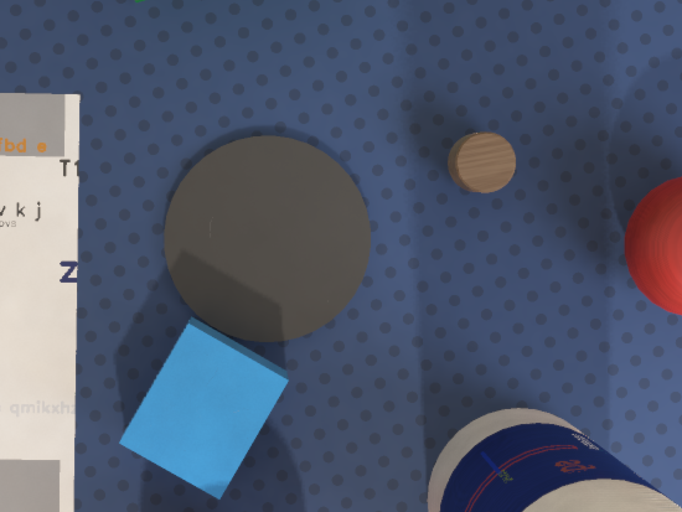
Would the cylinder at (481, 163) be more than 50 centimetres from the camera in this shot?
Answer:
yes
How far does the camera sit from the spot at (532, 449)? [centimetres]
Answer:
~56.8 centimetres
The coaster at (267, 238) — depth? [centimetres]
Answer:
~64.2 centimetres
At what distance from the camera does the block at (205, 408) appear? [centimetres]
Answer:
~61.8 centimetres
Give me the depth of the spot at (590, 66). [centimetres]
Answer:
~65.2 centimetres
